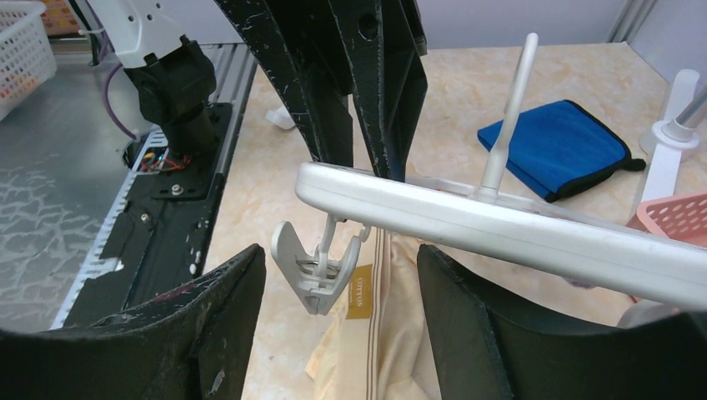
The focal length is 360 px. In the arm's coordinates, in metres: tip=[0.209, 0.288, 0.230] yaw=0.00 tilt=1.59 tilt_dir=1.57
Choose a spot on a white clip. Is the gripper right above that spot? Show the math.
White clip: pixel (318, 275)
Going straight down, the gripper lands at: (345, 381)
Error right in the picture ≈ -0.009 m
Error up in the picture ≈ -0.016 m (measured in the arm's xy plane; from this camera angle, the point appears above the landing spot)
Picture right, in the arm's axes = (cos(yaw), sin(yaw)) = (cos(0.00), sin(0.00)) = (1.000, 0.000)
Picture up, in the arm's axes = (-sin(yaw), cos(yaw)) = (0.000, 1.000)
Move = error right * picture right + error up * picture up = -0.009 * (1.000, 0.000) + (-0.016) * (0.000, 1.000) = (-0.009, -0.016) m
Goal = tip + move = (0.209, 0.288) + (-0.009, -0.016) = (0.200, 0.272) m
Distance to move = sqrt((-0.009)^2 + (-0.016)^2) = 0.018 m
Lined up (within 0.02 m)? 0.018 < 0.02, so yes
